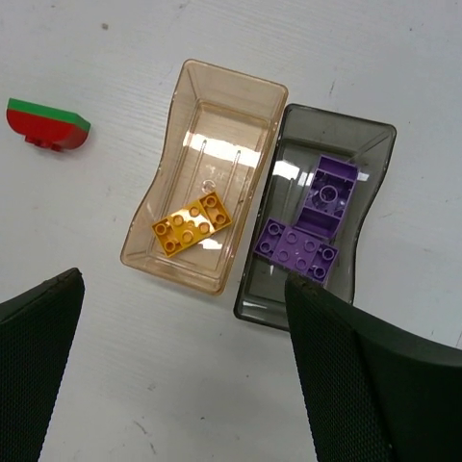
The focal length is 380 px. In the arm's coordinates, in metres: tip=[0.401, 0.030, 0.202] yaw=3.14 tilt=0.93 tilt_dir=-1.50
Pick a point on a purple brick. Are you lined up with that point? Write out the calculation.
Purple brick: pixel (273, 228)
Going straight down, the gripper lands at: (211, 263)
Error right in the picture ≈ 0.053 m
Error up in the picture ≈ 0.031 m
Picture right, in the arm's axes = (cos(yaw), sin(yaw)) = (cos(3.14), sin(3.14)) = (-1.000, 0.002)
Picture up, in the arm's axes = (-sin(yaw), cos(yaw)) = (-0.002, -1.000)
Move = error right · picture right + error up · picture up = 0.053 · (-1.000, 0.002) + 0.031 · (-0.002, -1.000) = (-0.053, -0.031) m
Target = tip + move = (0.401, 0.030) + (-0.053, -0.031) = (0.348, -0.001) m
Distance to move = √((-0.053)² + (-0.031)²) = 0.061 m
Lined up (within 0.02 m)? 0.061 ≥ 0.02, so no
